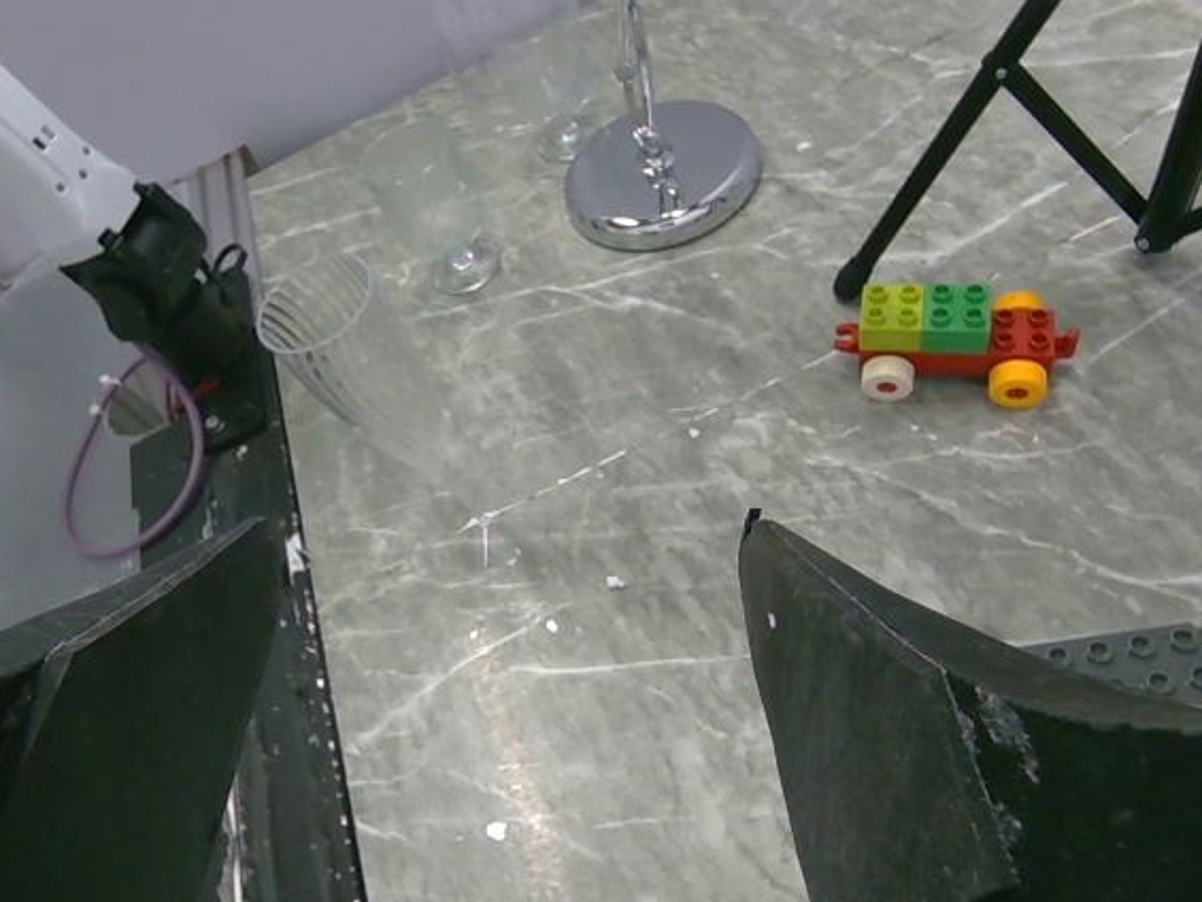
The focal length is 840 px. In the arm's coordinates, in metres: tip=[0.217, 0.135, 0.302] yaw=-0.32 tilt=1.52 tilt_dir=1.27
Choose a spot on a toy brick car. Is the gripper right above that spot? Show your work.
Toy brick car: at (920, 328)
Spot straight below the gripper: (720, 850)
Error right in the image ≈ 0.139 m
Error up in the image ≈ 0.235 m
Image right, in the arm's axes = (cos(yaw), sin(yaw)) = (cos(-0.32), sin(-0.32)) = (0.949, -0.315)
Image up, in the arm's axes = (-sin(yaw), cos(yaw)) = (0.315, 0.949)
Move = error right × image right + error up × image up = 0.139 × (0.949, -0.315) + 0.235 × (0.315, 0.949) = (0.206, 0.179) m
Goal = tip + move = (0.217, 0.135) + (0.206, 0.179) = (0.423, 0.314) m
Length of the move = √(0.206² + 0.179²) = 0.273 m
Lined up (within 0.02 m)? 0.273 ≥ 0.02, so no
